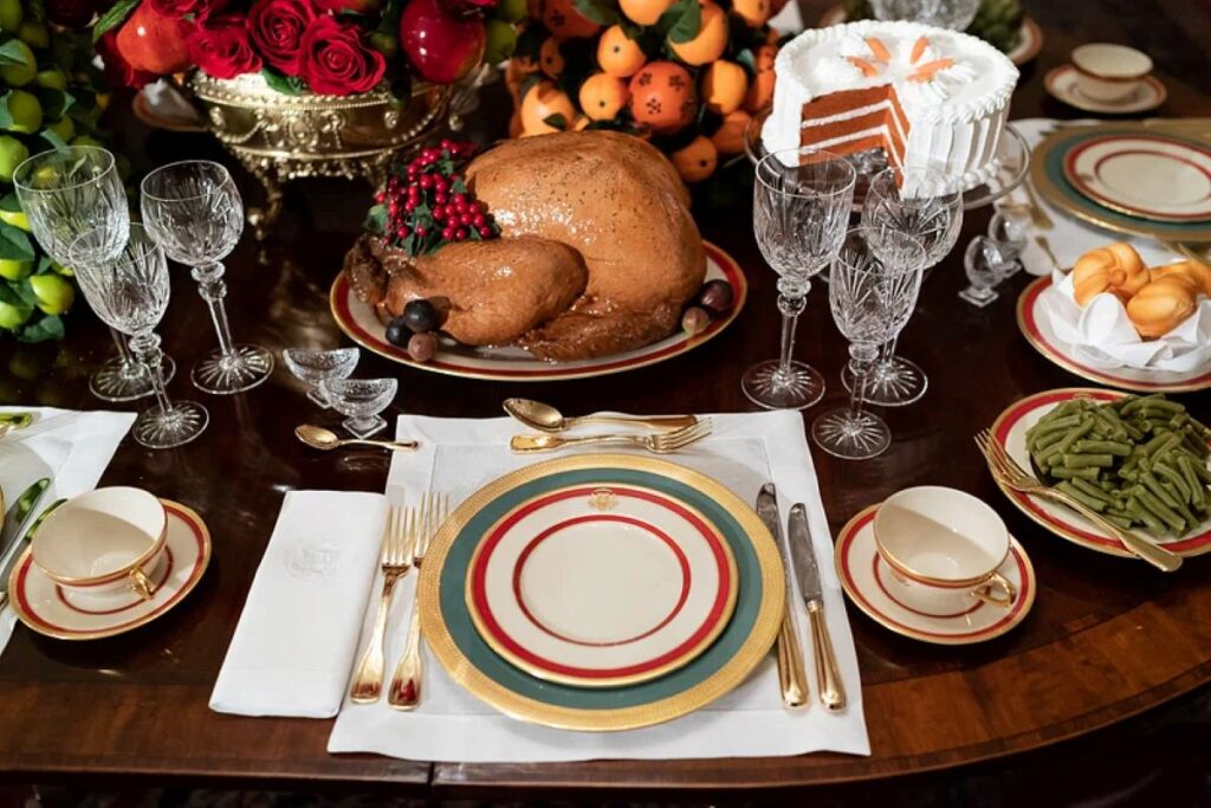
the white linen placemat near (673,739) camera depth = 133 cm
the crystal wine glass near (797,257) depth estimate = 161 cm
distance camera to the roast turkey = 169 cm
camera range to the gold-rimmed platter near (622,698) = 134 cm
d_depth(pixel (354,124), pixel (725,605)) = 46 cm
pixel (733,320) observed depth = 177 cm
